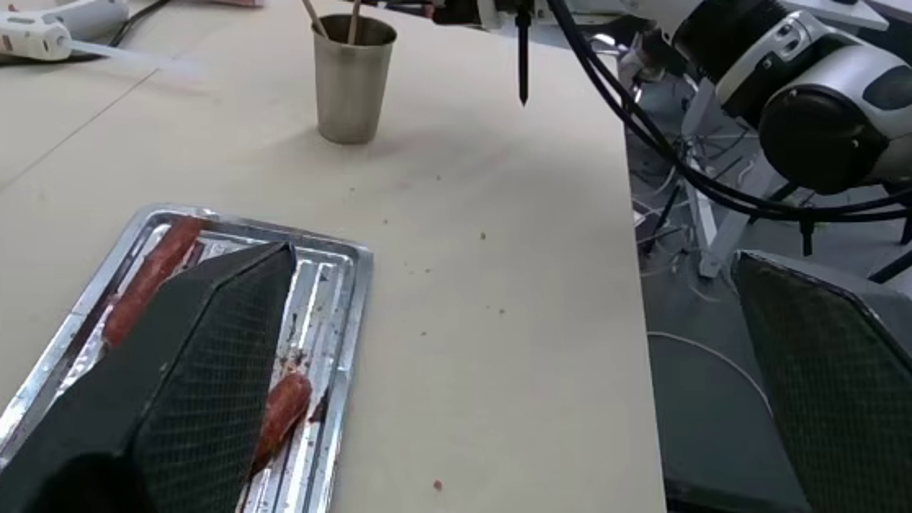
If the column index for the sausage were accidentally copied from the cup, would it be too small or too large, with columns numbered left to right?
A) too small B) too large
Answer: B
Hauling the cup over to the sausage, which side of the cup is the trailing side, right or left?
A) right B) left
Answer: A
